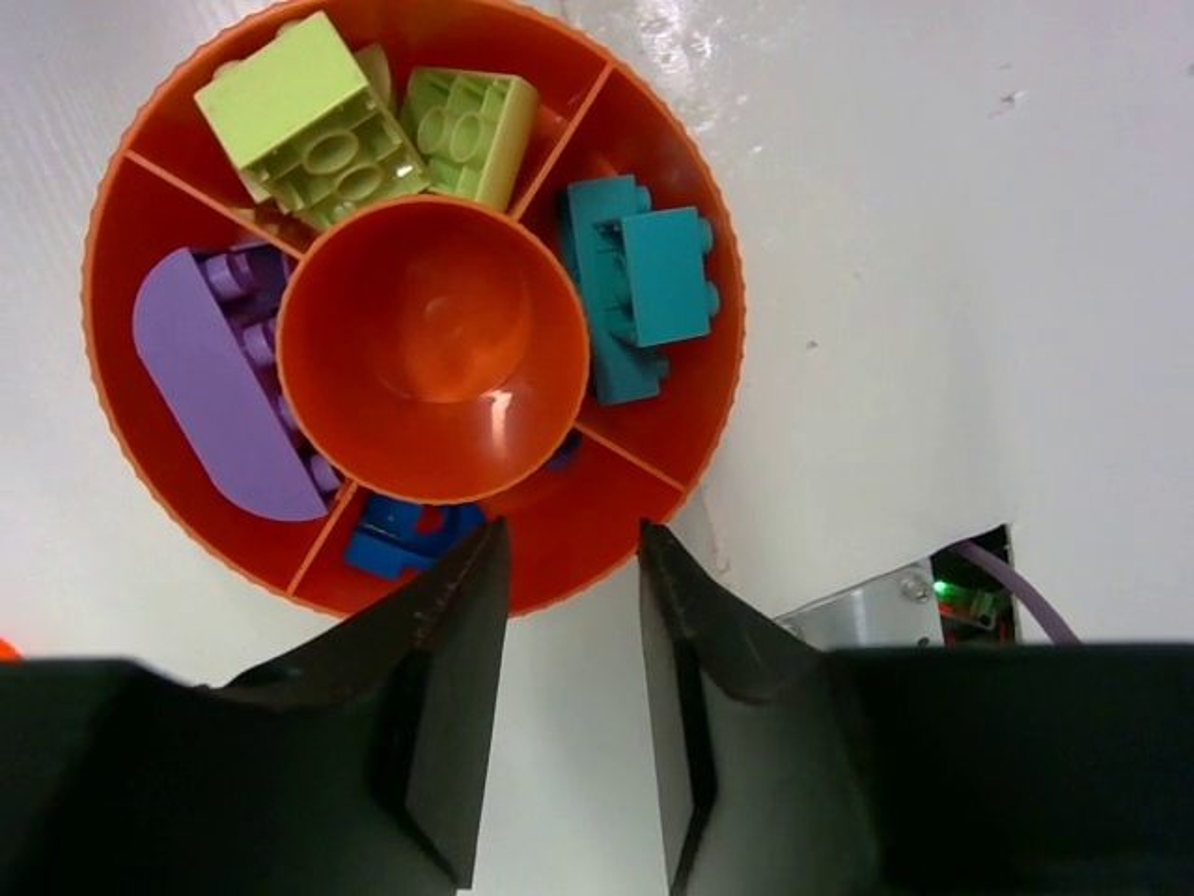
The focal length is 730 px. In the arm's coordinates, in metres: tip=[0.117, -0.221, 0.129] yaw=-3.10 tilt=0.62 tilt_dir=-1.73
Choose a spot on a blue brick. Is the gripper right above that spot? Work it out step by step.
Blue brick: at (396, 534)
Spot straight below the gripper: (545, 448)
Gap right in the picture ~ -0.044 m
Gap up in the picture ~ -0.020 m
Picture right, in the arm's axes = (cos(yaw), sin(yaw)) = (cos(-3.10), sin(-3.10)) = (-0.999, -0.042)
Picture up, in the arm's axes = (-sin(yaw), cos(yaw)) = (0.042, -0.999)
Move = gap right * picture right + gap up * picture up = -0.044 * (-0.999, -0.042) + (-0.020) * (0.042, -0.999) = (0.043, 0.022) m
New position = tip + move = (0.117, -0.221) + (0.043, 0.022) = (0.160, -0.199) m
Length of the move = sqrt(0.043**2 + 0.022**2) = 0.048 m
Lined up (within 0.02 m)? 0.048 >= 0.02, so no
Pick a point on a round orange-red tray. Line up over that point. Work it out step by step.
Round orange-red tray: at (722, 374)
Spot straight below the gripper: (545, 448)
Gap right in the picture ~ 0.044 m
Gap up in the picture ~ 0.025 m
Picture right, in the arm's axes = (cos(yaw), sin(yaw)) = (cos(-3.10), sin(-3.10)) = (-0.999, -0.042)
Picture up, in the arm's axes = (-sin(yaw), cos(yaw)) = (0.042, -0.999)
Move = gap right * picture right + gap up * picture up = 0.044 * (-0.999, -0.042) + 0.025 * (0.042, -0.999) = (-0.043, -0.027) m
New position = tip + move = (0.117, -0.221) + (-0.043, -0.027) = (0.074, -0.248) m
Length of the move = sqrt((-0.043)**2 + (-0.027)**2) = 0.051 m
Already lined up (within 0.02 m)? 0.051 >= 0.02, so no
